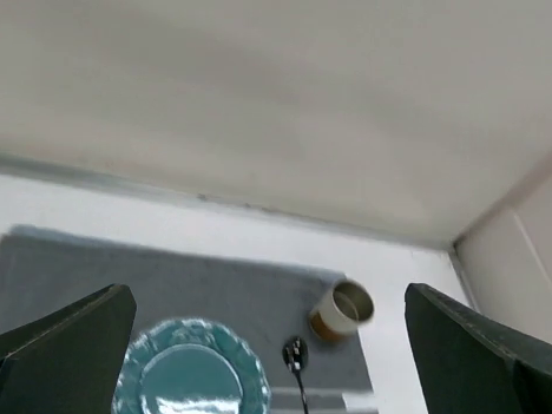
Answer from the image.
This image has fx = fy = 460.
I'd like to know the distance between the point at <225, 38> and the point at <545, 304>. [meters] ~0.749 m
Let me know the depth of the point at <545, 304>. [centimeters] ~85.6 cm
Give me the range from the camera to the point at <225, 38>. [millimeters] ~600 mm
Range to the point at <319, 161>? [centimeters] ~79.5 cm
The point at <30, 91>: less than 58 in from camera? yes
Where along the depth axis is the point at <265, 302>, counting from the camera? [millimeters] ~713 mm
